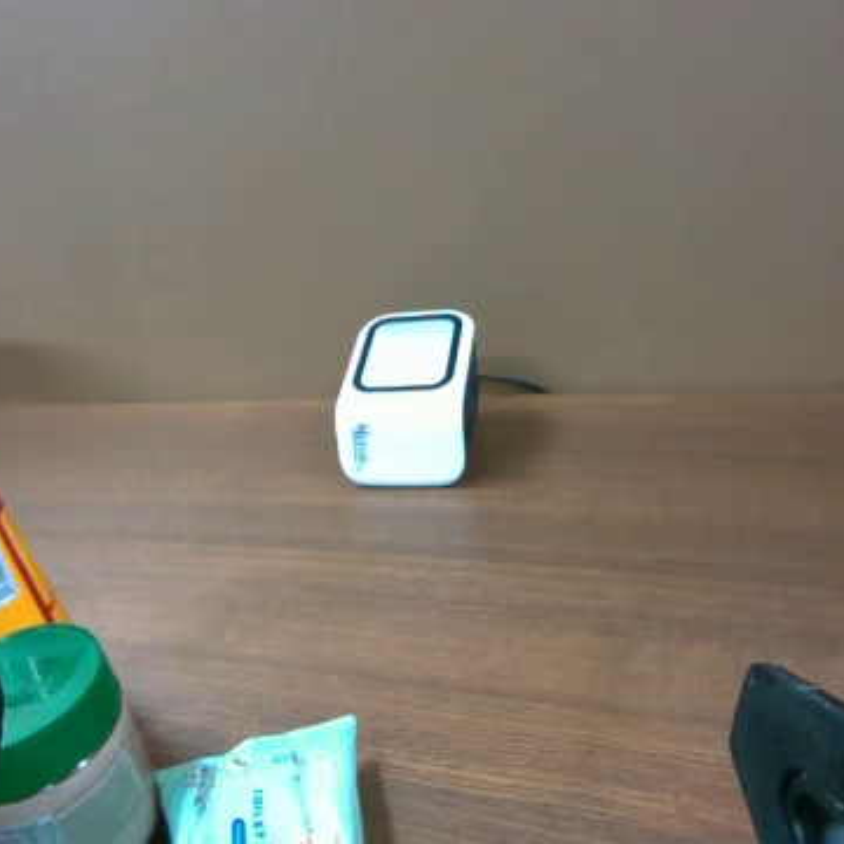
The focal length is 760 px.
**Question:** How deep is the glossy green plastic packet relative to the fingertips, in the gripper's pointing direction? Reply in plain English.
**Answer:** I'd say 11.8 centimetres.

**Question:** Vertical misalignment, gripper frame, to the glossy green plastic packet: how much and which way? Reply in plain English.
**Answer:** I'd say 16.2 centimetres down.

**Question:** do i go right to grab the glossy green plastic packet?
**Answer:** No

